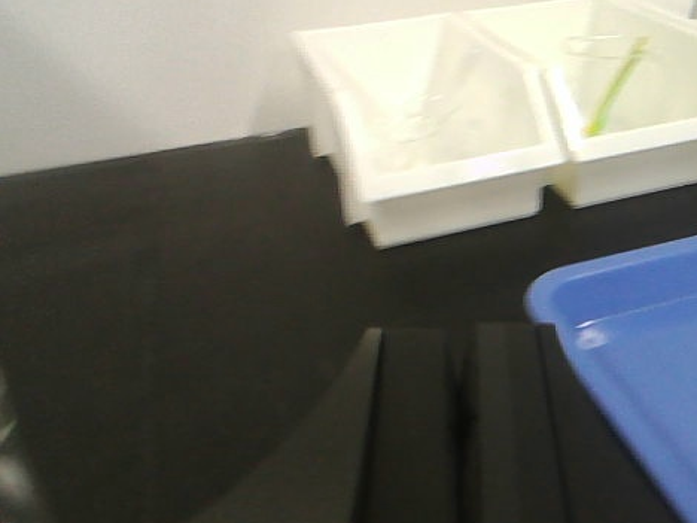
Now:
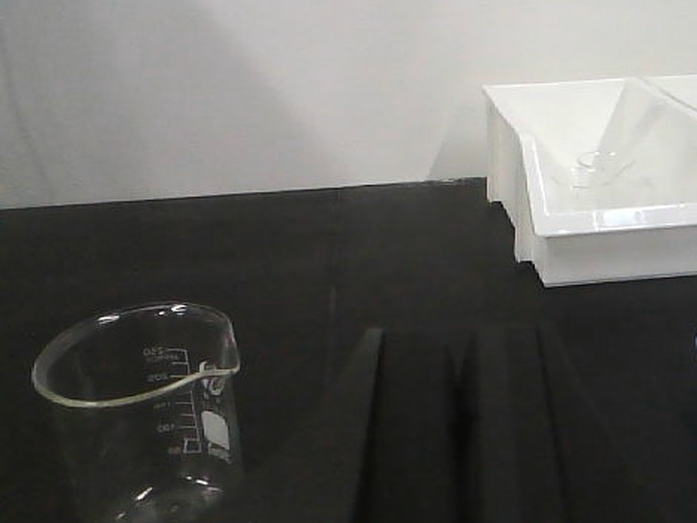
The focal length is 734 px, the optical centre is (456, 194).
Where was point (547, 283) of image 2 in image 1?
[380, 246]
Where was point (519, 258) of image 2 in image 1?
[348, 221]
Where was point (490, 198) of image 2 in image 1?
[315, 154]
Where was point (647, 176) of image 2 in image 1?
[473, 119]
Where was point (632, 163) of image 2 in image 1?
[458, 105]
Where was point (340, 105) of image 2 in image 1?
[134, 62]
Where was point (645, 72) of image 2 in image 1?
[466, 4]
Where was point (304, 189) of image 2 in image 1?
[105, 161]
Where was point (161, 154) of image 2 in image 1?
out of view
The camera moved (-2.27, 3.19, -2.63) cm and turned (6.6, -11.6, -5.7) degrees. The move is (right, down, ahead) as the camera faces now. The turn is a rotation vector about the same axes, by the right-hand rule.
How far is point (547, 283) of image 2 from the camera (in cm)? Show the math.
Match in image 1: (380, 246)
Lens distortion: small
Corrected for the turn = (380, 246) rotated by (-6.6, 11.6, 5.7) degrees = (520, 332)
Disparity in y = 332 - 283 = 49 px
Pixels from centre = 332 - 194 = 138 px
Depth = (focal length * move down - pixels from centre * move ahead) / disparity = (734 * 3.19 - 138 * (-2.63)) / 49 = (2341.46 - (-362.94)) / 49 = 2704.4 / 49 = 55.2 cm
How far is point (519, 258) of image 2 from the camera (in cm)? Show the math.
Match in image 1: (348, 221)
Lens distortion: small
Corrected for the turn = (348, 221) rotated by (-6.6, 11.6, 5.7) degrees = (491, 302)
Disparity in y = 302 - 258 = 44 px
Pixels from centre = 302 - 194 = 108 px
Depth = (focal length * move down - pixels from centre * move ahead) / disparity = (734 * 3.19 - 108 * (-2.63)) / 44 = (2341.46 - (-284.04)) / 44 = 2625.5 / 44 = 59.7 cm
